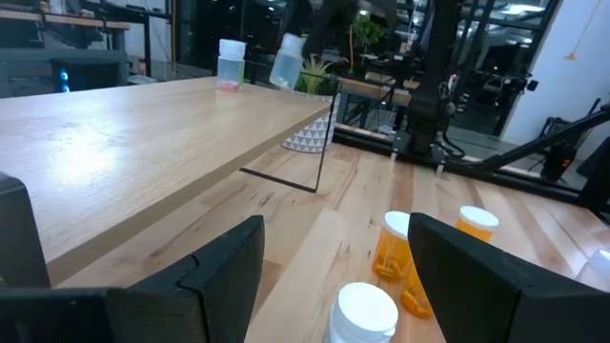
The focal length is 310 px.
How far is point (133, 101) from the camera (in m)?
0.29
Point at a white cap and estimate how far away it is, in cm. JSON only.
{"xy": [475, 215], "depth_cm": 37.6}
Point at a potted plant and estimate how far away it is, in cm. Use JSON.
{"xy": [315, 87], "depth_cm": 63.5}
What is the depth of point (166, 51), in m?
3.85
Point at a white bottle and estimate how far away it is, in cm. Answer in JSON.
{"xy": [363, 318], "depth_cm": 18.4}
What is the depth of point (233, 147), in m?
0.23
